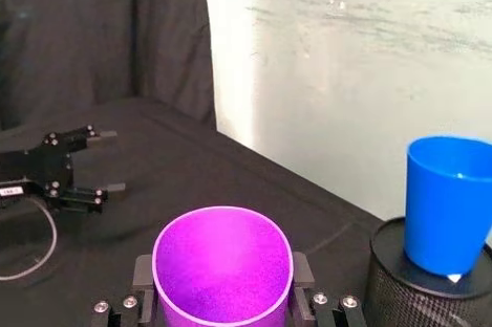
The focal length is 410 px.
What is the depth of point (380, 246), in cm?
31.2
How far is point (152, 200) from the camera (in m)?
0.559
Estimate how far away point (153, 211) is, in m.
0.536
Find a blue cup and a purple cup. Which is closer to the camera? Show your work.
Blue cup: at (461, 178), depth ≈ 24.1 cm
Purple cup: at (223, 269), depth ≈ 17.7 cm
Depths: 17.7 < 24.1
Closer: purple cup
